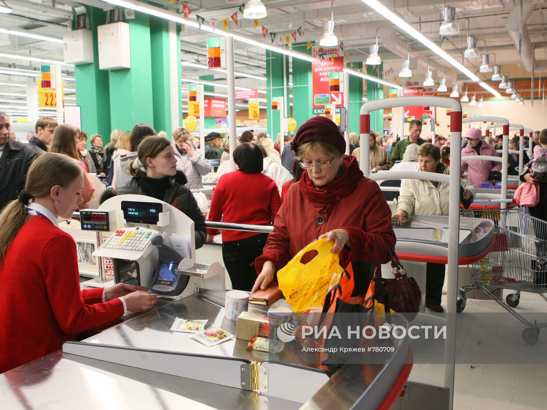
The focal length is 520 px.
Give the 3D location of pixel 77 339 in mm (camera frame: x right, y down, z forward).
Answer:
(-841, 574, 2201)

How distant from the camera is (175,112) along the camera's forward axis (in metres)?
11.3

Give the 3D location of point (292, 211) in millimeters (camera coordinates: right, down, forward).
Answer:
(89, 29, 2397)

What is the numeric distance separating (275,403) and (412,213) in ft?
10.6

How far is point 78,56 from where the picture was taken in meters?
10.8

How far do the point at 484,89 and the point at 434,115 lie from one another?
1840cm

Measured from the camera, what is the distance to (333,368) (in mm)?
1705

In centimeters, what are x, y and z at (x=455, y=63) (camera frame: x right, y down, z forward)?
(522, -408, 1486)

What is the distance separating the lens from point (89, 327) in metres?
2.12

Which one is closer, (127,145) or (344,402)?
(344,402)

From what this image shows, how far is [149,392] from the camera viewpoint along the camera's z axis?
1726mm

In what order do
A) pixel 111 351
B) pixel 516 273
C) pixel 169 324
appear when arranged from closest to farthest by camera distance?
pixel 111 351, pixel 169 324, pixel 516 273

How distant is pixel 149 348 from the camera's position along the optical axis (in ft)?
6.50

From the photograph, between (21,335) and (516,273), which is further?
(516,273)

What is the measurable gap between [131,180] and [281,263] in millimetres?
1293

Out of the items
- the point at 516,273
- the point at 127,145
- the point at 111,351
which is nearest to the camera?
the point at 111,351

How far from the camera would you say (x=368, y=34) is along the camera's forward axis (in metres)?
14.8

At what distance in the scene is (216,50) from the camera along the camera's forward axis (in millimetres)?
5651

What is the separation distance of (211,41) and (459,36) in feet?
50.5

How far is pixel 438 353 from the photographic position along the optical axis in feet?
13.2

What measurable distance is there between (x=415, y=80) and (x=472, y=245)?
61.8ft

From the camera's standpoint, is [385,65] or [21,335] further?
[385,65]

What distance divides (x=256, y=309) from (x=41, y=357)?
89cm
